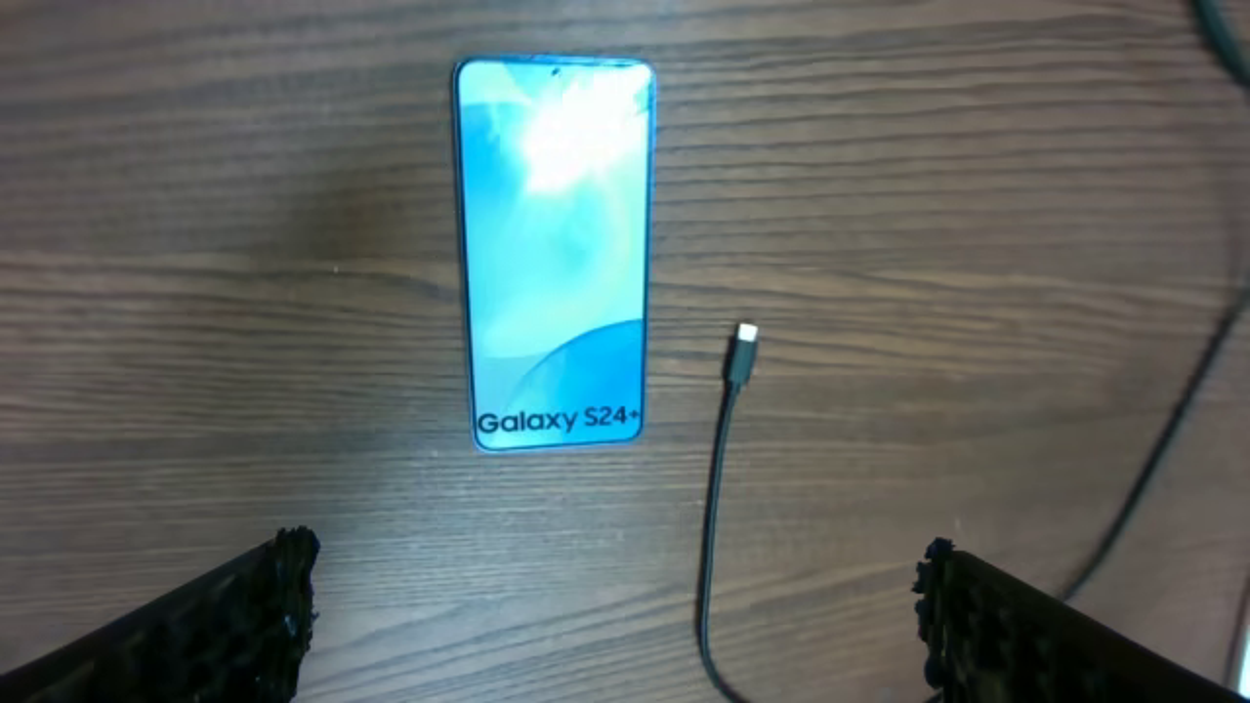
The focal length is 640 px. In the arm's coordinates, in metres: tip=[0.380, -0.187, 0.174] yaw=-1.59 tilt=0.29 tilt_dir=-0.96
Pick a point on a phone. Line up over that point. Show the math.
Phone: pixel (553, 110)
Spot straight below the gripper: (524, 314)
Offset right in the picture ≈ 0.013 m
Offset up in the picture ≈ 0.079 m
Picture right, in the arm's axes = (cos(yaw), sin(yaw)) = (cos(-1.59), sin(-1.59)) = (-0.019, -1.000)
Picture up, in the arm's axes = (-sin(yaw), cos(yaw)) = (1.000, -0.019)
Move = offset right × picture right + offset up × picture up = 0.013 × (-0.019, -1.000) + 0.079 × (1.000, -0.019) = (0.079, -0.015) m
Target = tip + move = (0.380, -0.187) + (0.079, -0.015) = (0.459, -0.202) m
Length of the move = √(0.079² + (-0.015)²) = 0.080 m
Lined up before the move (within 0.02 m)? 0.080 ≥ 0.02, so no
